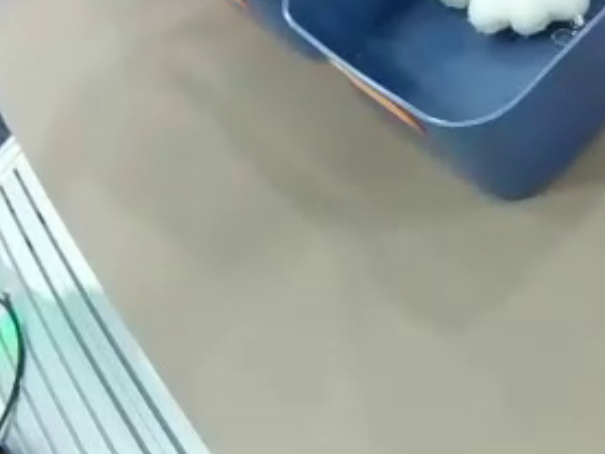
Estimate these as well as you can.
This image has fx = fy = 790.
<question>Estimate the camera's range to the spot at pixel (534, 14). [m] Number only.</question>
<answer>0.478</answer>
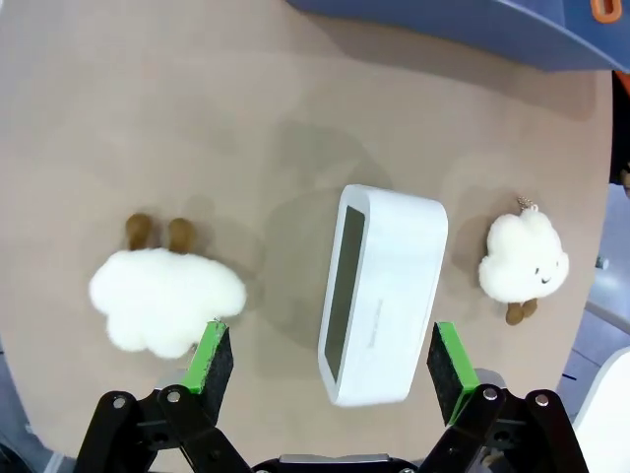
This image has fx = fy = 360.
<question>Estimate the camera's range to the clock near (383, 292). [m] Number only.</question>
<answer>0.189</answer>
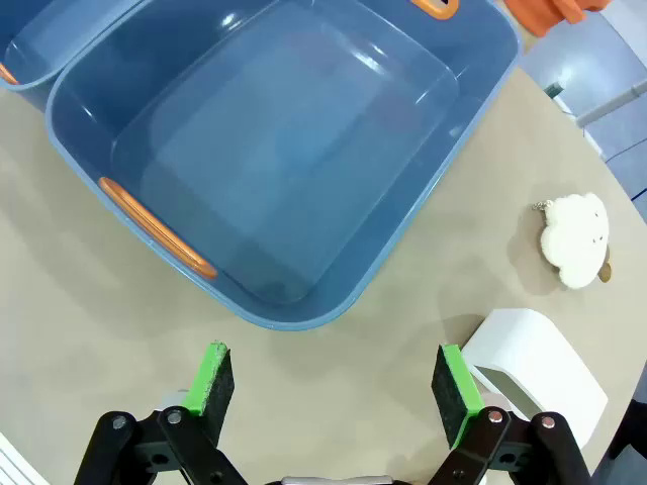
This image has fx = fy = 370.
<question>Estimate the camera's range to the cloud-shaped plush near (574, 240). [m] Number only.</question>
<answer>0.259</answer>
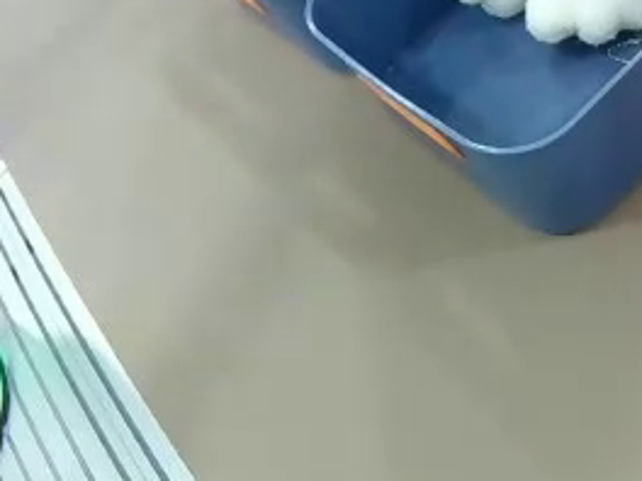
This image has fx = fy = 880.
<question>Estimate the camera's range to the spot at pixel (623, 178). [m] Number only.</question>
<answer>0.436</answer>
